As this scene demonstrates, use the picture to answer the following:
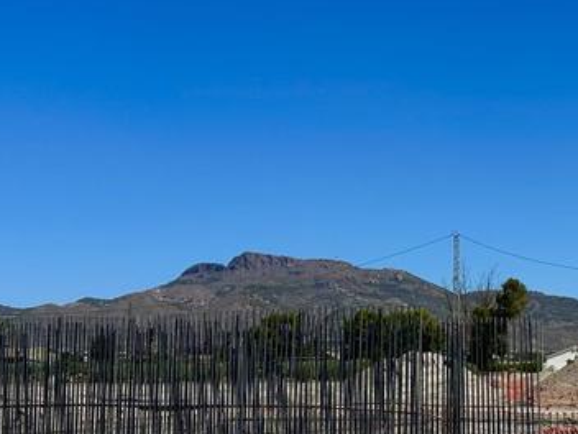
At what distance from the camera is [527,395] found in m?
10.2

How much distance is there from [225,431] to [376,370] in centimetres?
189

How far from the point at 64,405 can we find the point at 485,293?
25.8m

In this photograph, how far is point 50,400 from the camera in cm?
1222

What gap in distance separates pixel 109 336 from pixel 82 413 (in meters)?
0.88

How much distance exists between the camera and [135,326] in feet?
38.9

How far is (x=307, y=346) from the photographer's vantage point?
10584mm

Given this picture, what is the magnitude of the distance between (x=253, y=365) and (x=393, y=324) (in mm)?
1516

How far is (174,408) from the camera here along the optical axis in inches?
445

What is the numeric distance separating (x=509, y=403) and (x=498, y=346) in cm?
60

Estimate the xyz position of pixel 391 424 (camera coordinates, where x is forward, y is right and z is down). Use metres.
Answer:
(9.81, 0.95, 1.93)

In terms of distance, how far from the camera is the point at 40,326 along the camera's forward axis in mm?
12677

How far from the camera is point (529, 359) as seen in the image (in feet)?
33.6

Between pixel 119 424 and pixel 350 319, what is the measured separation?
2.96 m

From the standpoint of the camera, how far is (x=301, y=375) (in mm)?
10618

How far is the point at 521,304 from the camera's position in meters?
59.3

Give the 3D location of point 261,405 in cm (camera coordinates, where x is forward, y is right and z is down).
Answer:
(1075, -26, 189)

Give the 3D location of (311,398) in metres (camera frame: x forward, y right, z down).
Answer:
(10.50, 0.22, 1.79)
